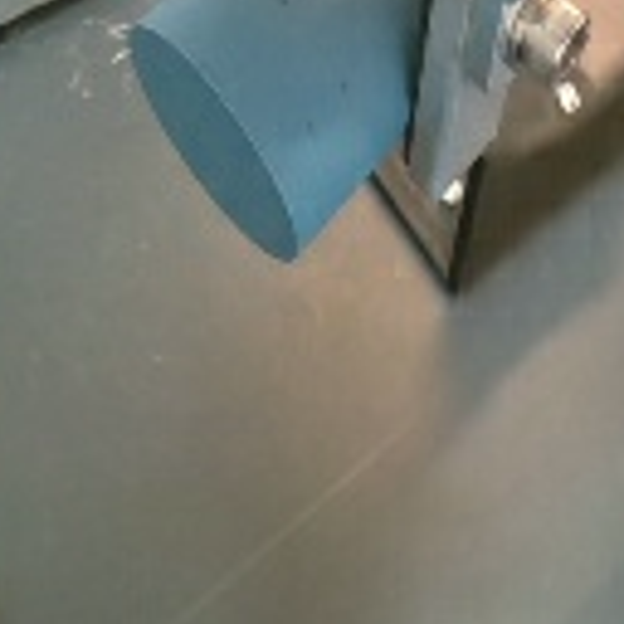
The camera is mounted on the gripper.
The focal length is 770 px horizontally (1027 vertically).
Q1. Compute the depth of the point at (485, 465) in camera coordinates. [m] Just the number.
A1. 0.309

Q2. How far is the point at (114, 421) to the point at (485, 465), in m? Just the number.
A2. 0.149

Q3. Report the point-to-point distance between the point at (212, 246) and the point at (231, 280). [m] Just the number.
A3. 0.017

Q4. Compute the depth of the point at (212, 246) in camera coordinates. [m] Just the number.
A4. 0.348

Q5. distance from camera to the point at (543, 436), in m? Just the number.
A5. 0.314

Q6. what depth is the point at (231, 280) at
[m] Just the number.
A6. 0.341

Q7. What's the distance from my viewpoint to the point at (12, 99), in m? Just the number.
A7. 0.381

